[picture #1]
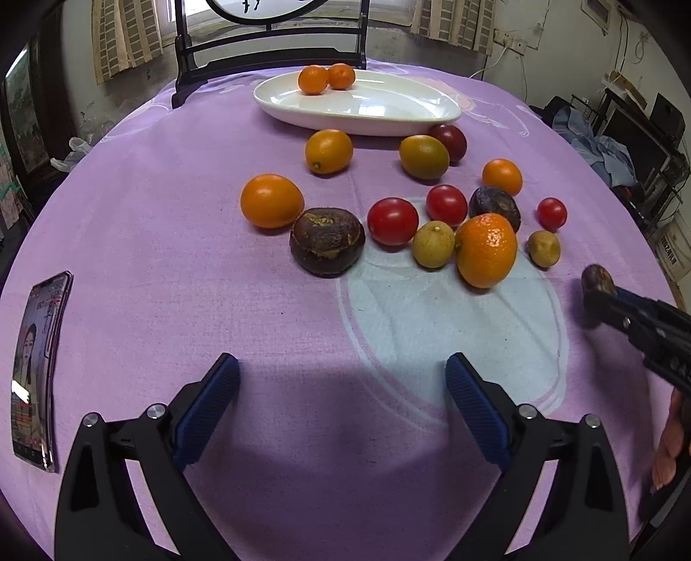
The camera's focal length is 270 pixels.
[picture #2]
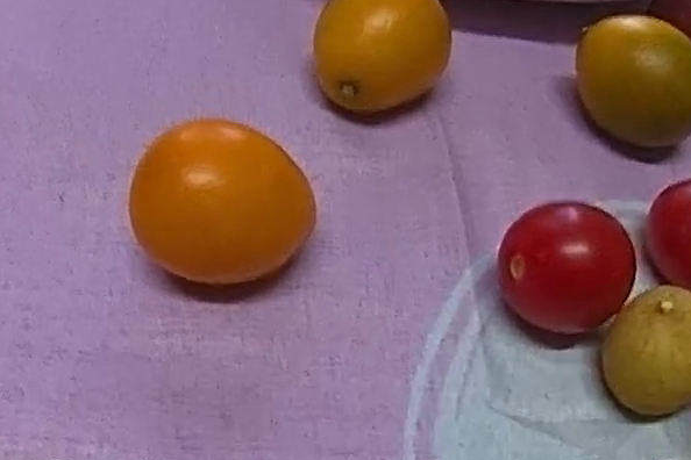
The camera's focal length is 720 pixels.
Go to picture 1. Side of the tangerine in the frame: right.
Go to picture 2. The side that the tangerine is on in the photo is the left.
